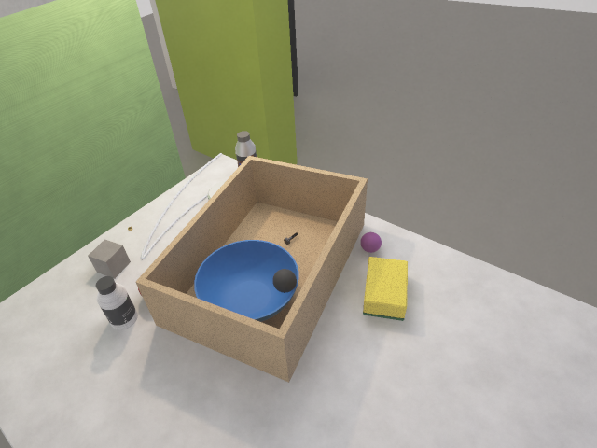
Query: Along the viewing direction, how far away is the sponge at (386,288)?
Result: 71.4 cm
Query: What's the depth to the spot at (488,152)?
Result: 246.7 cm
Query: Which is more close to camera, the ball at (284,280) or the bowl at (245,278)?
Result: the ball
